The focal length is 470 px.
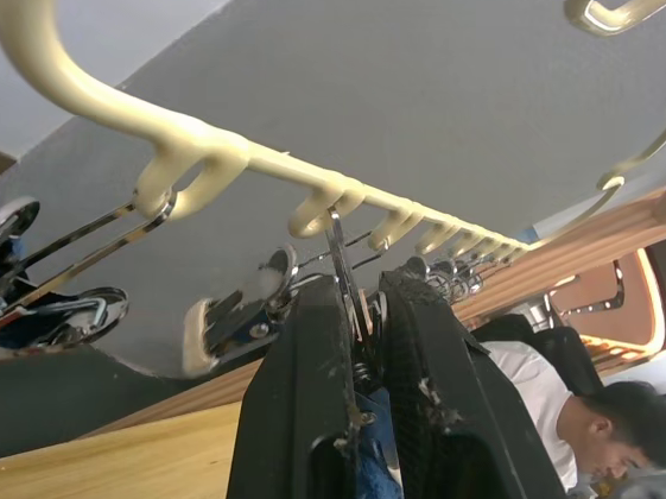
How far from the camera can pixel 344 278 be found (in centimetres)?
10.7

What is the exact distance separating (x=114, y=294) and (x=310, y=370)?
0.297ft

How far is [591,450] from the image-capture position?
3.121 feet

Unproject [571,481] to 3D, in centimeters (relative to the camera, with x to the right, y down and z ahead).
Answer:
(48.8, 47.6, 95.5)

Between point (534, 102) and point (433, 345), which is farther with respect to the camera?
point (534, 102)

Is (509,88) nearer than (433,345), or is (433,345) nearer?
(433,345)

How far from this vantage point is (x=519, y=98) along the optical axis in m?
0.68

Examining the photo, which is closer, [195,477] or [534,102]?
[195,477]

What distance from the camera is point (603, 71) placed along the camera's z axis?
0.63 m

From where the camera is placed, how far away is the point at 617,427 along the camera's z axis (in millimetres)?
946

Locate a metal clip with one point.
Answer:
(343,275)

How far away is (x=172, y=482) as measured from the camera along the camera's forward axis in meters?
0.31

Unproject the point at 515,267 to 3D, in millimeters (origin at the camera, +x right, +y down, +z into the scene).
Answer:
(179, 18, 461)

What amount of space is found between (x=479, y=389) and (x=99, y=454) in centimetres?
28.9

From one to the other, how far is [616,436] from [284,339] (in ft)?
3.63

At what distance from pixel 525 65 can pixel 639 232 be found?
35.5 centimetres

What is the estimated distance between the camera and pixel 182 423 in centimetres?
34.8

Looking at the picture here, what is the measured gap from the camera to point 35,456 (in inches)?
9.73
